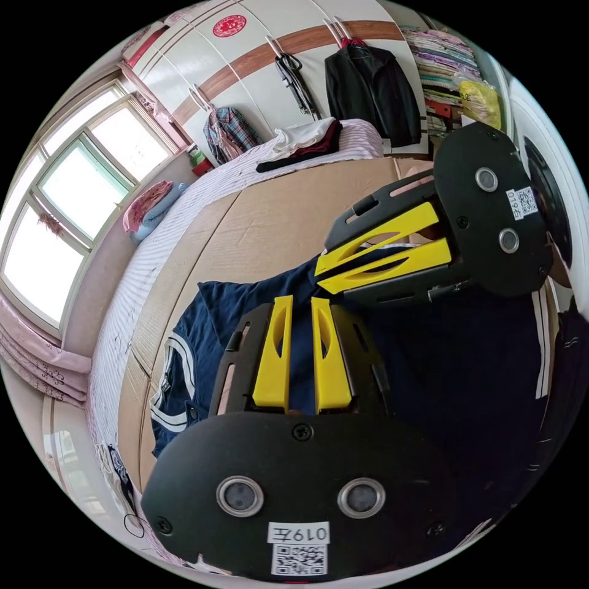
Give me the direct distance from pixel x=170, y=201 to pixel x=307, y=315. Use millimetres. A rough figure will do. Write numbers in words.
two thousand three hundred sixty-one millimetres
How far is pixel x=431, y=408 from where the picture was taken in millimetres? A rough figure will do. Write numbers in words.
one hundred forty-five millimetres
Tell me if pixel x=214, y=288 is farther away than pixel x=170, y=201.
no
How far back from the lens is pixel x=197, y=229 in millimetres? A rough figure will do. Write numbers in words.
six hundred ninety-two millimetres
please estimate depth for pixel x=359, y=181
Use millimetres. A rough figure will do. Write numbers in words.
three hundred ninety-one millimetres
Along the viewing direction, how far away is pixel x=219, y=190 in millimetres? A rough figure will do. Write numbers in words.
nine hundred twenty-four millimetres
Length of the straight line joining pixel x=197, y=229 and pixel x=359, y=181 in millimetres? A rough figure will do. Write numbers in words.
seven hundred five millimetres
